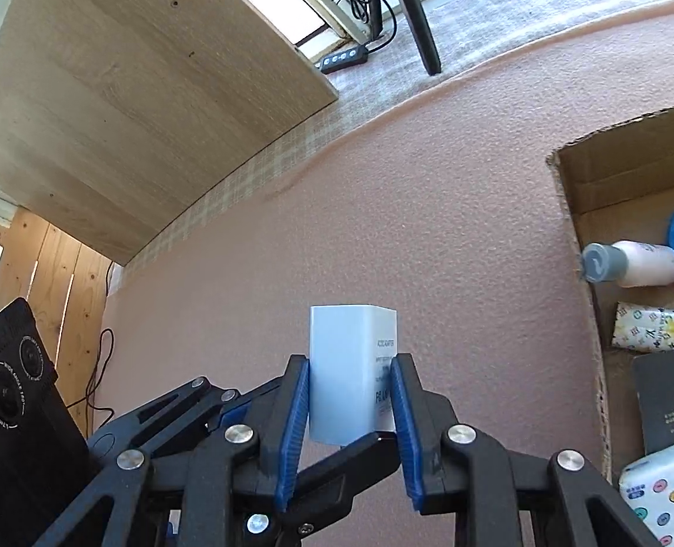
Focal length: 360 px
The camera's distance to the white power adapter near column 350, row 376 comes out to eleven centimetres.
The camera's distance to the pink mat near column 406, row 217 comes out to twenty-six centimetres.
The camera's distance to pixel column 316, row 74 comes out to thirty-five centimetres.
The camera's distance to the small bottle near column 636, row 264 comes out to eleven centimetres.
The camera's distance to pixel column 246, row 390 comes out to thirty-one centimetres.
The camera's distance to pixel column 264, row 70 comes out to thirty-four centimetres.
